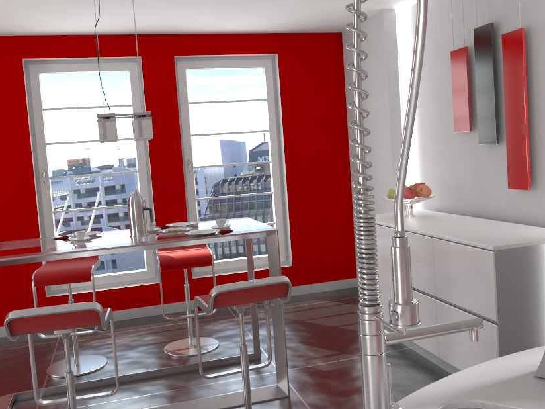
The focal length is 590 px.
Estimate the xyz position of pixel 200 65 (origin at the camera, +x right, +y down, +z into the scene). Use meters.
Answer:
(-0.69, -1.33, 5.63)

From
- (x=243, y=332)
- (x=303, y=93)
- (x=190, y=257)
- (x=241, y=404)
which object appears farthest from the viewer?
(x=303, y=93)

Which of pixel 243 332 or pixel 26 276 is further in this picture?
pixel 26 276

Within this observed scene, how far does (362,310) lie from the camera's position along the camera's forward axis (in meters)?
0.93

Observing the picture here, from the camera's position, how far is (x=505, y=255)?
3.04m

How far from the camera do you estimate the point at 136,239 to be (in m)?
3.41

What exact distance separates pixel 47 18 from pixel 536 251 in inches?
153

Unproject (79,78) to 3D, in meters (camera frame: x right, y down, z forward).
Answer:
(-1.76, -1.15, 5.37)

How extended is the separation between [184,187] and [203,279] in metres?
0.90

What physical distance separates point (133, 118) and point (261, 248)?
2.79 metres

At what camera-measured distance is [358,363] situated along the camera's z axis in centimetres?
393

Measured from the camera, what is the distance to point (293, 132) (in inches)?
228

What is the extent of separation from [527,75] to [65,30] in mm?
3712

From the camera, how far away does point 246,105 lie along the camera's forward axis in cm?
578

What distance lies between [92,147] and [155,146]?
22.5 inches

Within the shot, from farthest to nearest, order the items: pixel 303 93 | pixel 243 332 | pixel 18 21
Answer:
pixel 303 93 > pixel 18 21 > pixel 243 332

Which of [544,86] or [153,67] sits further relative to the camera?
[153,67]

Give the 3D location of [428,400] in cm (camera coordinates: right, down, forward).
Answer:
(34, 43, 129)

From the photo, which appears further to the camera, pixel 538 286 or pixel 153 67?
pixel 153 67

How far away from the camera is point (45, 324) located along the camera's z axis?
2.57m

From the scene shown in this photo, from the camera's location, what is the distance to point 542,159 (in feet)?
11.7

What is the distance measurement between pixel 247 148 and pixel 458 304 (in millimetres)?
2987

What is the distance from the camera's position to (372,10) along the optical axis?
498 cm
